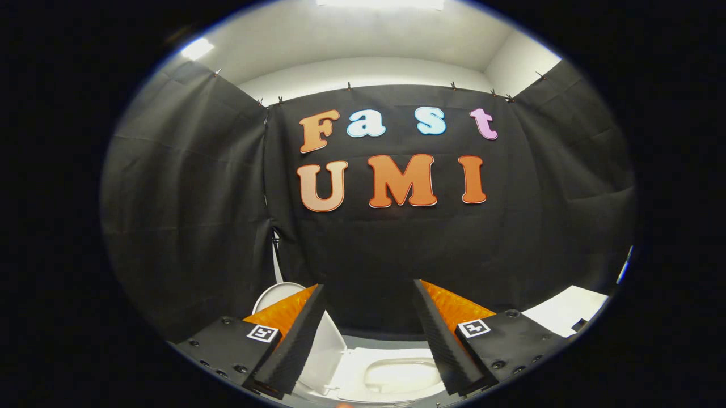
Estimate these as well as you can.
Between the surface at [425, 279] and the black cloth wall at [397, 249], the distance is 277 millimeters.
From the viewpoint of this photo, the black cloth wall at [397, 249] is 1031 millimeters away.
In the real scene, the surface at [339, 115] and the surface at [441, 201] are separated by 895 millimeters, point to point.
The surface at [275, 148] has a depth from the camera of 1121 millimeters.
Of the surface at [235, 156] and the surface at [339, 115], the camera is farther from the surface at [339, 115].
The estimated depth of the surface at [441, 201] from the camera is 988 millimeters.
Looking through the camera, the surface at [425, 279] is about 1015 millimeters away.
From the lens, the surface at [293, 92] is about 1097 millimeters away.
